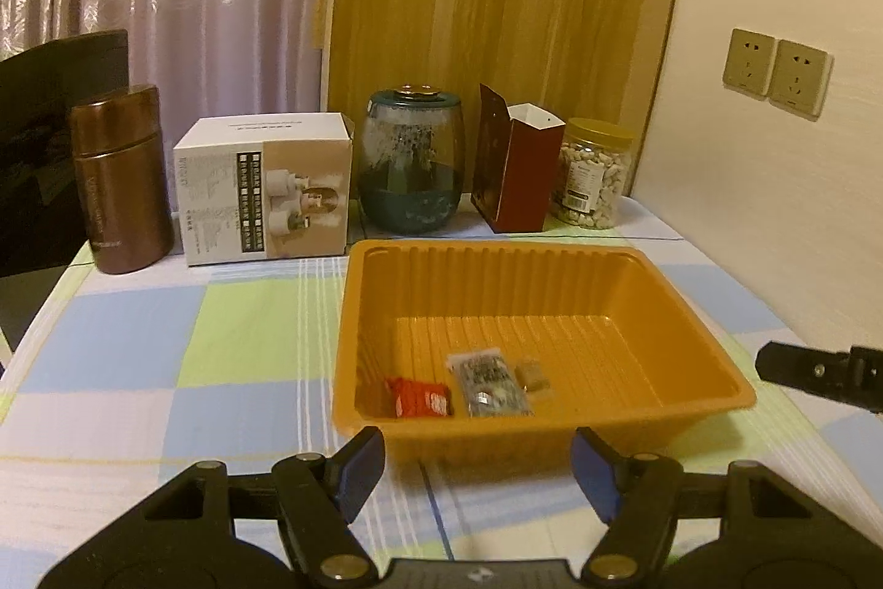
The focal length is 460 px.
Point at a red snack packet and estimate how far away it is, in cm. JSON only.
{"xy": [419, 398], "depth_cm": 29.6}
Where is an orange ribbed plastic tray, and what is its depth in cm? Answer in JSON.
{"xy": [615, 279], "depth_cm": 42.2}
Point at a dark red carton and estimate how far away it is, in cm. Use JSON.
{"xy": [517, 165], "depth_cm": 50.8}
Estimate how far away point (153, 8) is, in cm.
82.2
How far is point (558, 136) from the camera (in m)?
0.50
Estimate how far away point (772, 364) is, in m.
0.18
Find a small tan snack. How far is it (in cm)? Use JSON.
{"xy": [533, 379], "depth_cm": 34.0}
